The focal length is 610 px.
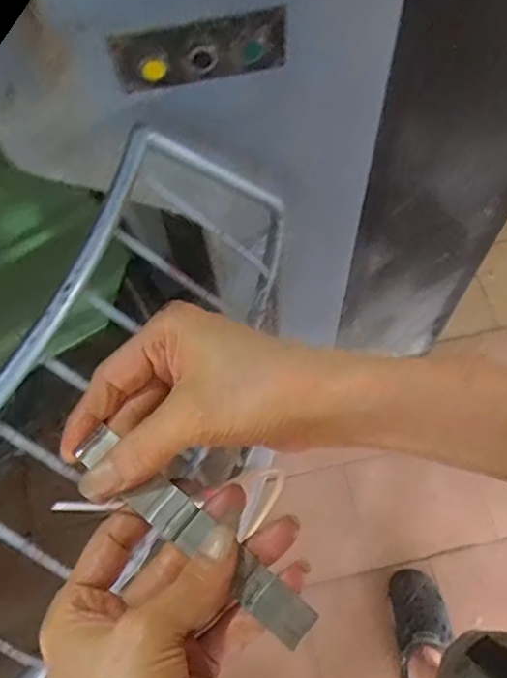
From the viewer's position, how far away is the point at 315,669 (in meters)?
1.32

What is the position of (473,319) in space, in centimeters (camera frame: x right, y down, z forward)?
(57.6, -5.1, 160.2)

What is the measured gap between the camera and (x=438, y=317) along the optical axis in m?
1.37

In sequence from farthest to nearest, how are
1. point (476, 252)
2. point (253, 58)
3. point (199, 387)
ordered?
point (476, 252) → point (253, 58) → point (199, 387)

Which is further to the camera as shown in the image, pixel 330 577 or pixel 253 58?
pixel 330 577

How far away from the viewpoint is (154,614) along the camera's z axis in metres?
0.24

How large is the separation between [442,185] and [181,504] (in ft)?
2.46

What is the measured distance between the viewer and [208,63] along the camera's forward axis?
0.60m

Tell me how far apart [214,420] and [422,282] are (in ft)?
3.15

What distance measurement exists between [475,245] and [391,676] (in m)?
0.94

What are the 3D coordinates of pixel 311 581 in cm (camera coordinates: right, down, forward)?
(13.2, 55.4, 137.5)

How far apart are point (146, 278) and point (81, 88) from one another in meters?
0.87

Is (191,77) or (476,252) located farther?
(476,252)

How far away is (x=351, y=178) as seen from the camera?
2.710 feet

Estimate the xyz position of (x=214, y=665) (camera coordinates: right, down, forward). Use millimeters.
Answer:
(-18, 152, 279)

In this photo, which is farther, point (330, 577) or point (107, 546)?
point (330, 577)

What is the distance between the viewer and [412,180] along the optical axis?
88.9cm

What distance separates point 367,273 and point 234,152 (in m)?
0.40

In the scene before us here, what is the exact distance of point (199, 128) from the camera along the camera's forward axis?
2.414 ft

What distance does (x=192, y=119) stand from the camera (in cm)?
72.4

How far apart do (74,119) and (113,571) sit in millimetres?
499

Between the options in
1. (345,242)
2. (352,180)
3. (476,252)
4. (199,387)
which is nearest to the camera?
(199,387)

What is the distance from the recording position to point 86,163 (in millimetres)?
684
